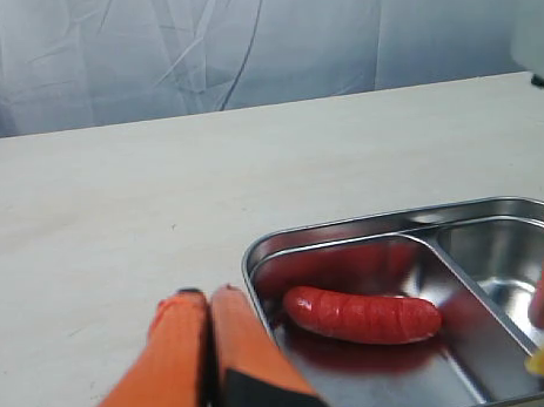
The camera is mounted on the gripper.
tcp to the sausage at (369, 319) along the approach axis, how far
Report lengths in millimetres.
I'd say 196 mm.
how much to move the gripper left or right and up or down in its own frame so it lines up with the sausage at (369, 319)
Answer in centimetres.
Shift 9.9 cm right and 13.0 cm down.
